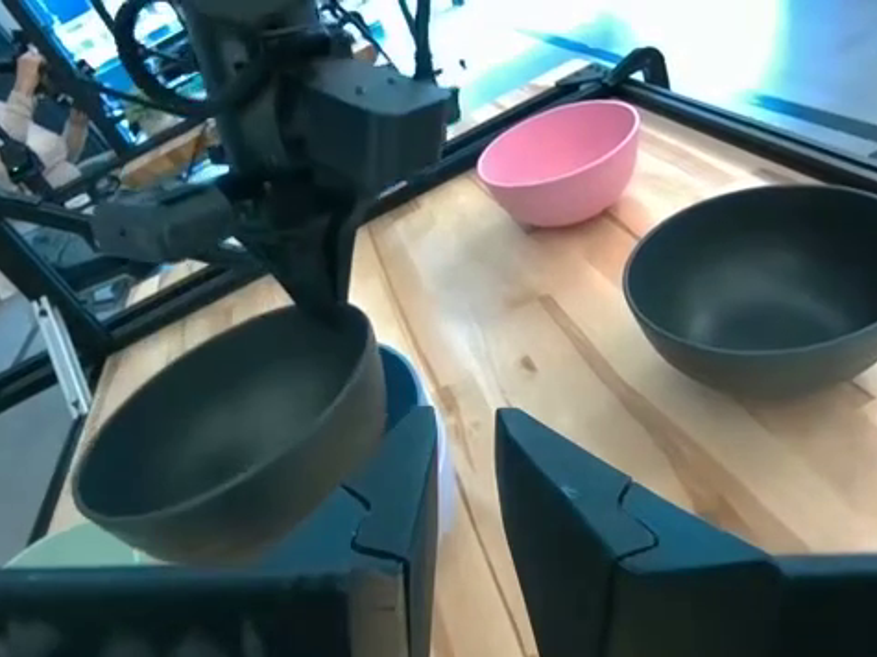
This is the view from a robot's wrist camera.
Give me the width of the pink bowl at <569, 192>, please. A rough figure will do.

13 cm

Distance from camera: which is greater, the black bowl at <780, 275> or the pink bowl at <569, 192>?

the pink bowl

